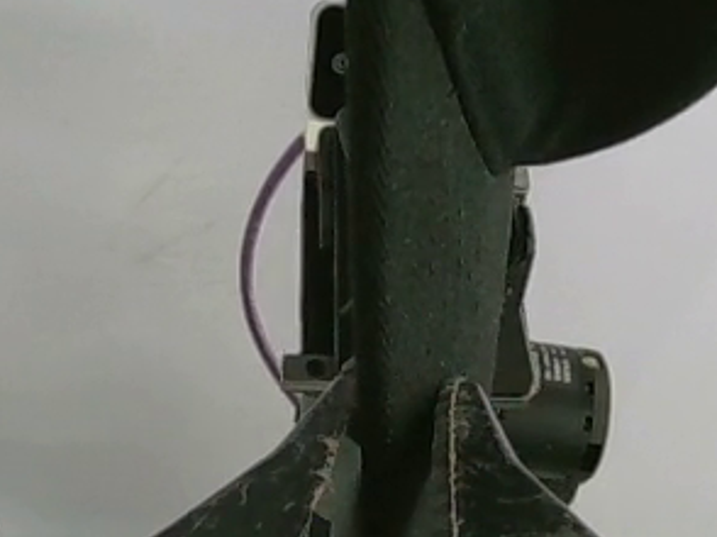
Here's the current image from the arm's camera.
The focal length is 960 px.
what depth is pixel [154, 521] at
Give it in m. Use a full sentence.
From the viewpoint of this photo, pixel [154, 521] is 0.825m away.

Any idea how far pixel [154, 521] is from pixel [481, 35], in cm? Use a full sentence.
Pixel [154, 521] and pixel [481, 35] are 78.1cm apart.

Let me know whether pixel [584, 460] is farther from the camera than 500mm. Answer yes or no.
No

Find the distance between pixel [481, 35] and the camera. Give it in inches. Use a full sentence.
In this image, the depth of pixel [481, 35] is roughly 4.2in.

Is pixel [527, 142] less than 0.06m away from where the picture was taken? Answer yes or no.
No

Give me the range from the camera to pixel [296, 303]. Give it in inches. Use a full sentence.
From the viewpoint of this photo, pixel [296, 303] is 28.7in away.

